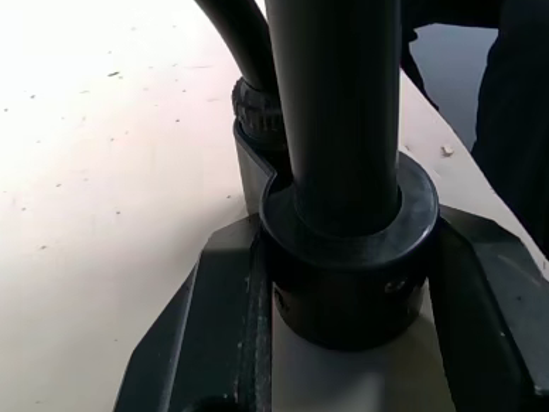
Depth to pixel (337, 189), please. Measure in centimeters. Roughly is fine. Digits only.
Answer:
8
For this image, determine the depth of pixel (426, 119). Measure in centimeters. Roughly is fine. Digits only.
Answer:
13
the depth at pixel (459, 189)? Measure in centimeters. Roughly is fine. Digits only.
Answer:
11
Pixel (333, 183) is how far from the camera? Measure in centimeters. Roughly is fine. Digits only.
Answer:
8
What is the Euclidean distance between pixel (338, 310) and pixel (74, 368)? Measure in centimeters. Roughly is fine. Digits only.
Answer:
5
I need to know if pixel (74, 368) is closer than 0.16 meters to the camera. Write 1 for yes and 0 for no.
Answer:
1
